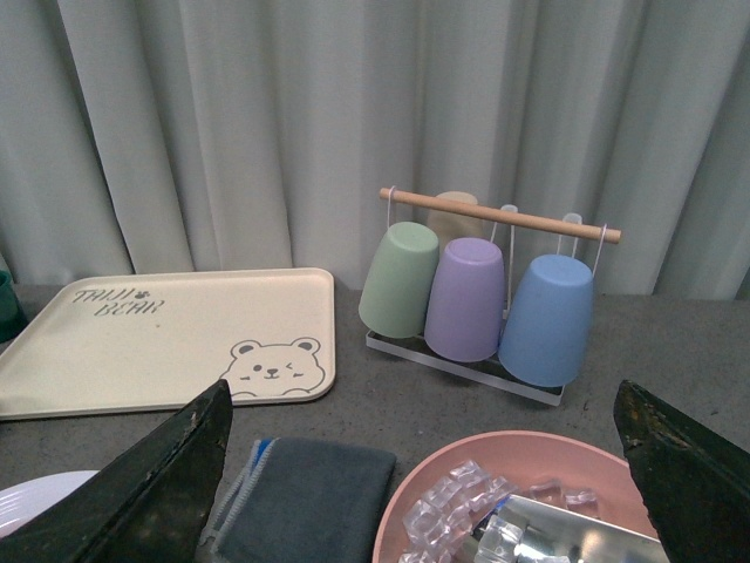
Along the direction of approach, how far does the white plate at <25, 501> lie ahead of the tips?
Around 0.151 m forward.
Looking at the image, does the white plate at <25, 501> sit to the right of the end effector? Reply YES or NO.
NO
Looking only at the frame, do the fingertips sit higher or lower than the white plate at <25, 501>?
The fingertips are higher in the frame.
